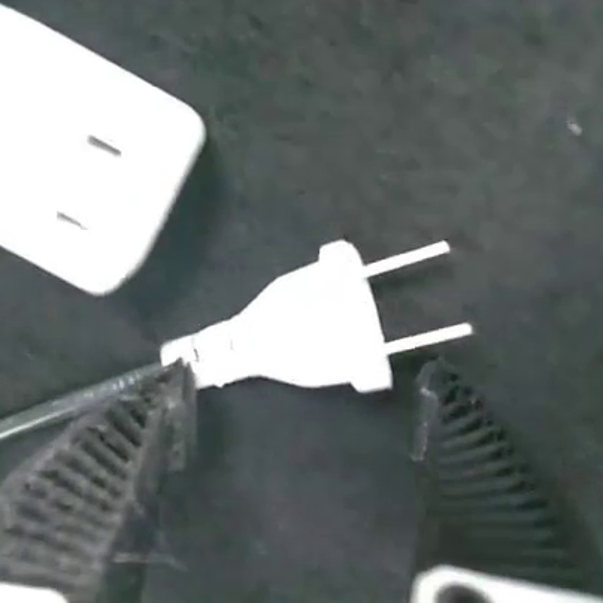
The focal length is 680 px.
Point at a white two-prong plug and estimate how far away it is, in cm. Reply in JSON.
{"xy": [293, 330], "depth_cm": 11.4}
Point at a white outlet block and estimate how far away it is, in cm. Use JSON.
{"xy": [9, 123], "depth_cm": 10.6}
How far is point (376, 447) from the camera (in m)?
0.122
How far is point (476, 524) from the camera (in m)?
0.089
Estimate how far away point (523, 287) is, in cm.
11.1
